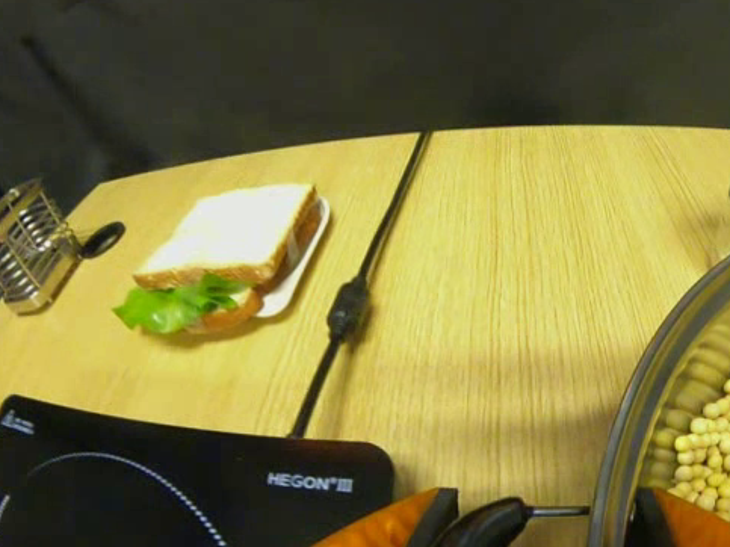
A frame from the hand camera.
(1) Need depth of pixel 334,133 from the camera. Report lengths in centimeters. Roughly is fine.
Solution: 52 cm.
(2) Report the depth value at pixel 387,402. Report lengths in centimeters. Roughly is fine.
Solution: 23 cm.
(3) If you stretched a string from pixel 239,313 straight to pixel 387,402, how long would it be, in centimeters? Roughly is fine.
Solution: 11 cm.
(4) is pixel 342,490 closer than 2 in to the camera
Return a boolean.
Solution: False
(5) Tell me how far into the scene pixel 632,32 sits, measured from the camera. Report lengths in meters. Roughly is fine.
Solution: 0.34 m.
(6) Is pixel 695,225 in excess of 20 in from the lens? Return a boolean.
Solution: False
